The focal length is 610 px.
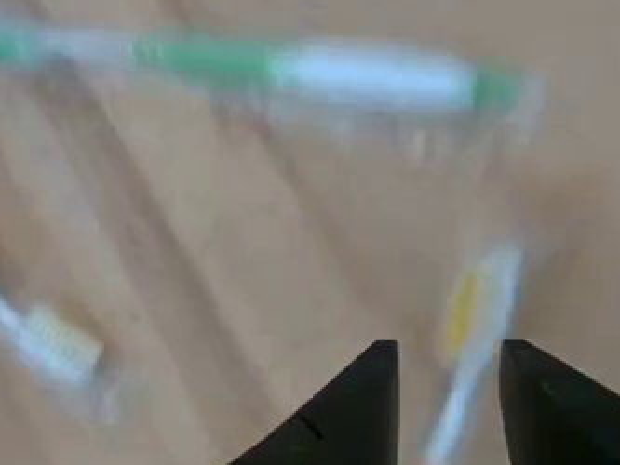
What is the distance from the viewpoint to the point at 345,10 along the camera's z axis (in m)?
0.186

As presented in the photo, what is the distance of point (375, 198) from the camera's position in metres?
0.183

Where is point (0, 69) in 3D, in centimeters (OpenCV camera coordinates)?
(-11.4, -6.0, 24.3)

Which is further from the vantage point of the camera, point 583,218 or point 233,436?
point 233,436

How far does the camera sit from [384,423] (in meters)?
0.076

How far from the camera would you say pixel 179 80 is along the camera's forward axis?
0.689 feet

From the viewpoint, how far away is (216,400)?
0.678ft

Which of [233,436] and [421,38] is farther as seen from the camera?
[233,436]

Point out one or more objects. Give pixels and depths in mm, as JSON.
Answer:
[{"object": "wrapped orange toothbrush", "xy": [455, 385], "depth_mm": 172}]

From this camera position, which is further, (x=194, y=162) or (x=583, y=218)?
(x=194, y=162)

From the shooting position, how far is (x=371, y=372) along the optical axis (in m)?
0.087

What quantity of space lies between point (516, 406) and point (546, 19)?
11.8 cm

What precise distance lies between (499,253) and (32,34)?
18.6cm

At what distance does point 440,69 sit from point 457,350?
0.082m

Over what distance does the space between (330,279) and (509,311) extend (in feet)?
0.183

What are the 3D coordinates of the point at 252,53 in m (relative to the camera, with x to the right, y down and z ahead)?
(-0.018, -0.057, 0.199)

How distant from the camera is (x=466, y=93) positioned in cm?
17.1

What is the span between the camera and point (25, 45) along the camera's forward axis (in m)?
0.237
